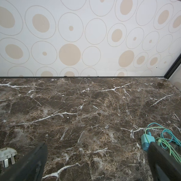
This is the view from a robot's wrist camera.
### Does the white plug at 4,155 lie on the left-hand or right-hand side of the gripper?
Left

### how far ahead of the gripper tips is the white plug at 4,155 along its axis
0.085 meters

